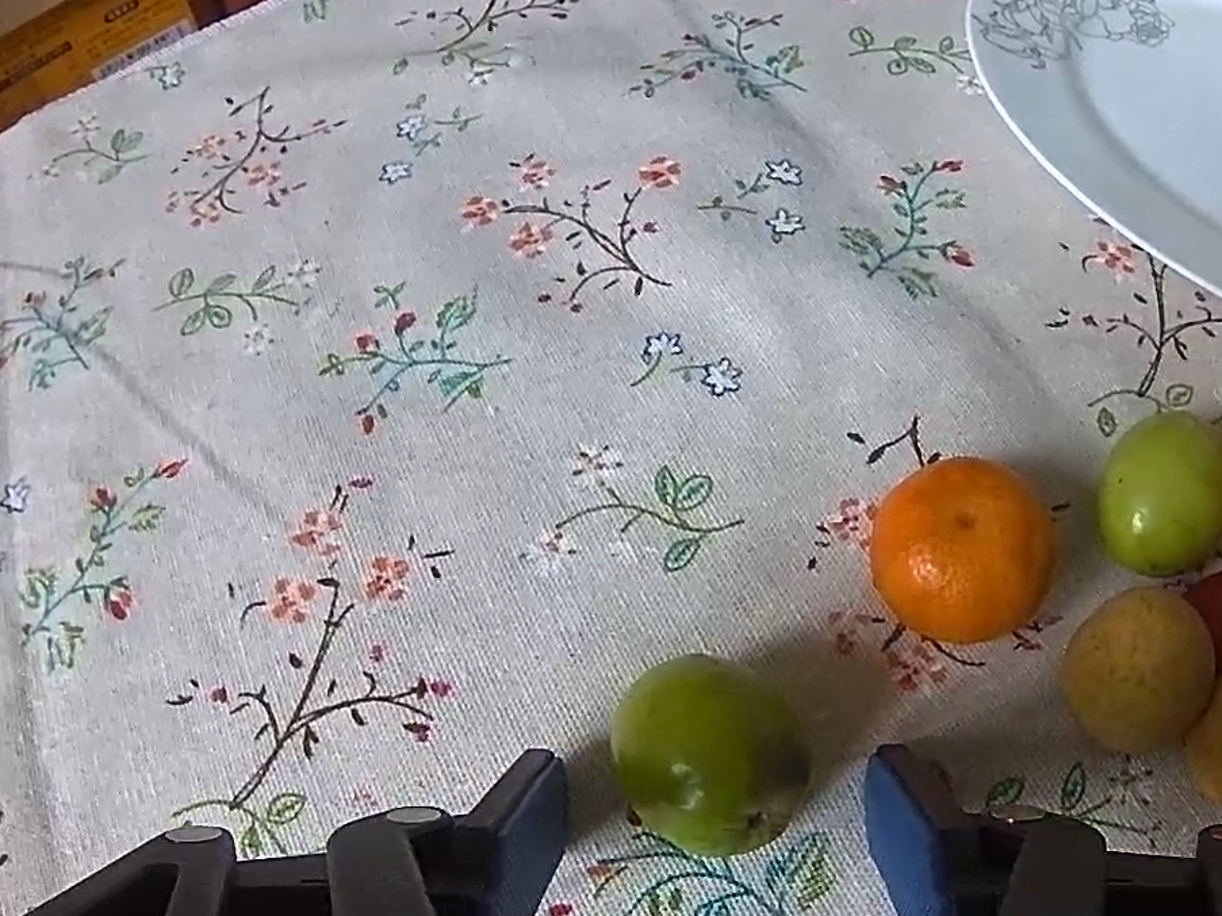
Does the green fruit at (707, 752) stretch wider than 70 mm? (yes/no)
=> no
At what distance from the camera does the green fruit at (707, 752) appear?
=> 13.6 cm
